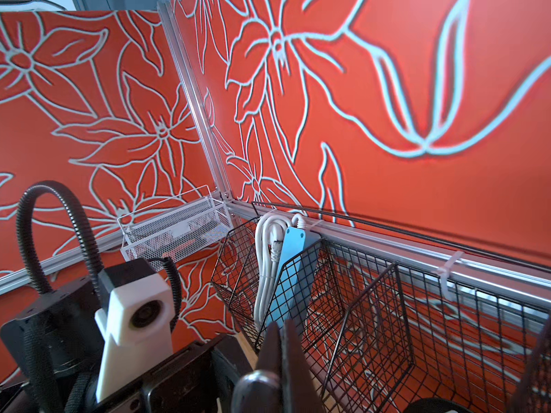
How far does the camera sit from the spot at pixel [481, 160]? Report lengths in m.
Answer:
Approximately 0.175 m.
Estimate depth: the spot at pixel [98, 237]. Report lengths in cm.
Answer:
Roughly 62.8 cm.
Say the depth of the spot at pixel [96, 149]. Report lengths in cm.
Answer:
60.7 cm.
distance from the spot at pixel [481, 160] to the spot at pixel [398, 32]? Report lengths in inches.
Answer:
4.7 in or so.
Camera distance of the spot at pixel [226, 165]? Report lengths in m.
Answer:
It's 0.709 m away.
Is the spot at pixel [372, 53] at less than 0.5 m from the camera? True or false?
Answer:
True
